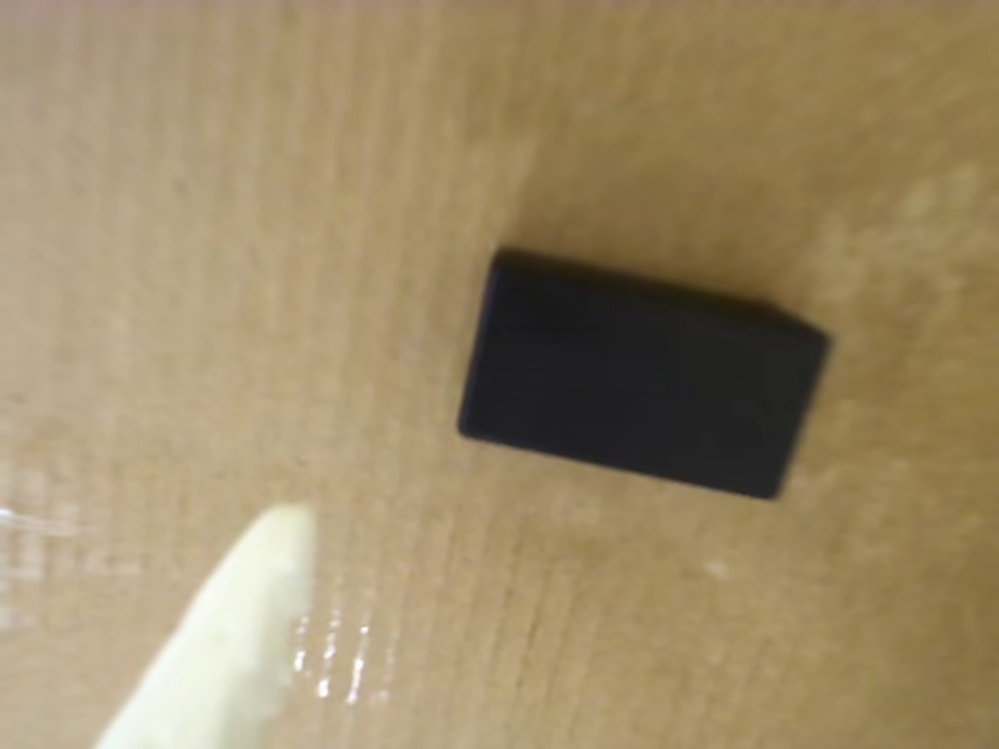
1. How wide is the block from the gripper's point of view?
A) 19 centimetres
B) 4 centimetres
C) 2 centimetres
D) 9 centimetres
C)
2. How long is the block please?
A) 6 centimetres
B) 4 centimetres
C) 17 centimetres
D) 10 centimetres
B)
